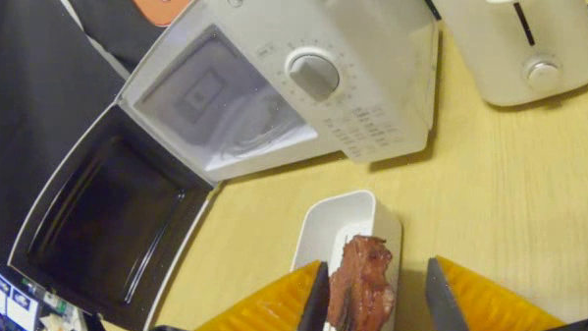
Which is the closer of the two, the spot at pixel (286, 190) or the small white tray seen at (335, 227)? The small white tray seen at (335, 227) sits closer.
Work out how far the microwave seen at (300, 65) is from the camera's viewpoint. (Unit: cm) 21.7 centimeters, roughly.
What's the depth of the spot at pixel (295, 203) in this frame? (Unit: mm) That's 365 millimeters.
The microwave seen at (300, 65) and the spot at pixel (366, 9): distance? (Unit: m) Just about 0.081 meters.
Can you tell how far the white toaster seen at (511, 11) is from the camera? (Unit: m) Estimated at 0.155 meters.
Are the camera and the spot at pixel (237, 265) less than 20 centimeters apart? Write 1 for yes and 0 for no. 0
